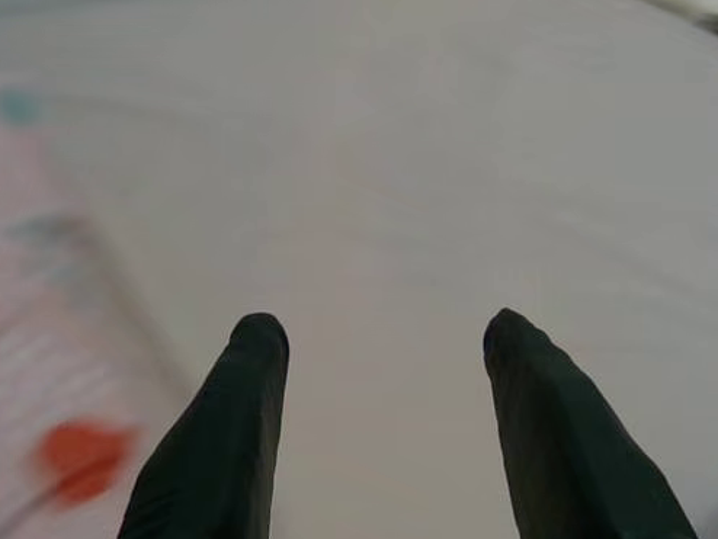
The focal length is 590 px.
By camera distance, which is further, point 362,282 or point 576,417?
point 362,282

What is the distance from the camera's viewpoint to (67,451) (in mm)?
272

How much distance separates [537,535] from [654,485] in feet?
0.055

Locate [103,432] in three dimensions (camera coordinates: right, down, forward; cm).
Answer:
(-12.7, 8.1, 29.4)

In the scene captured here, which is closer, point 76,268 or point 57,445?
point 57,445

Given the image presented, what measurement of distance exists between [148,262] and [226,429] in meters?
0.436

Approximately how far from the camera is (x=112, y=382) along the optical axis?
322 mm

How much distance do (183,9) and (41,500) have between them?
2.298 ft

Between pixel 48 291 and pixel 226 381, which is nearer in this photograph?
pixel 226 381

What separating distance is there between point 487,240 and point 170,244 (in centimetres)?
27.6

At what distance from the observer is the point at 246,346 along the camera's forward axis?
0.291 feet

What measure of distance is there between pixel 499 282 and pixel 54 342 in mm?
342

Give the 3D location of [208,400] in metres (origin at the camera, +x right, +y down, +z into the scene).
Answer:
(-0.019, 0.017, 0.075)

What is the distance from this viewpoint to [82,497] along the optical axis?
26.0cm

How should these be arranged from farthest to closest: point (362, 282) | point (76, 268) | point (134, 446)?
point (362, 282)
point (76, 268)
point (134, 446)

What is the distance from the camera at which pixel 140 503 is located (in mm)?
63

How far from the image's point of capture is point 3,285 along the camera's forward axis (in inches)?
12.24

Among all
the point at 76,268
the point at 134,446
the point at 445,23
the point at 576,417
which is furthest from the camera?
the point at 445,23

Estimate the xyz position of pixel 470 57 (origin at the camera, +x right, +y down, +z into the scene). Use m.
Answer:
(0.145, -0.276, 0.764)

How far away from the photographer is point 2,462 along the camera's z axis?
0.828 feet

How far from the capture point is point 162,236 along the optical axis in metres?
0.496

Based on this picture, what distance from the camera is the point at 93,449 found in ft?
0.926
